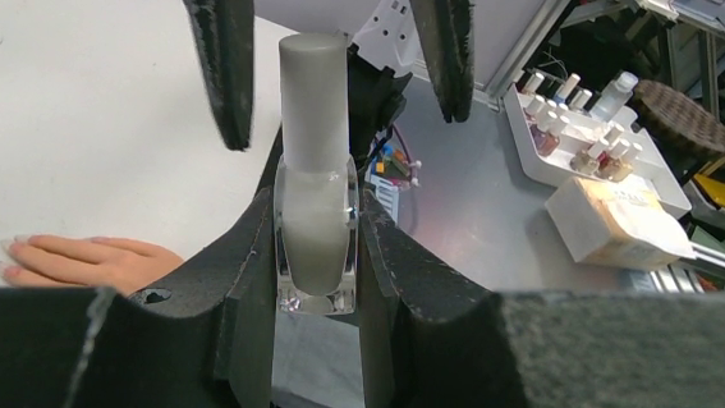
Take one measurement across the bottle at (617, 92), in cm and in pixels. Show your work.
Physical size ~ 8.9 cm
Opposite edges: (598, 118), (631, 74)
Size in pixels = sqrt((631 - 598)**2 + (118 - 74)**2) = 55 px
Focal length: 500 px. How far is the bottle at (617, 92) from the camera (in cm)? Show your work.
Distance from the camera = focal length * physical size / size in pixels = 500 * 8.9 / 55 = 80.9 cm
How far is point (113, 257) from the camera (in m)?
0.409
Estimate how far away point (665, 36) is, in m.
2.728
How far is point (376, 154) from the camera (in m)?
0.653
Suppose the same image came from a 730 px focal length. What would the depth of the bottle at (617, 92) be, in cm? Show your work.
Distance from the camera = focal length * physical size / size in pixels = 730 * 8.9 / 55 = 118.1 cm
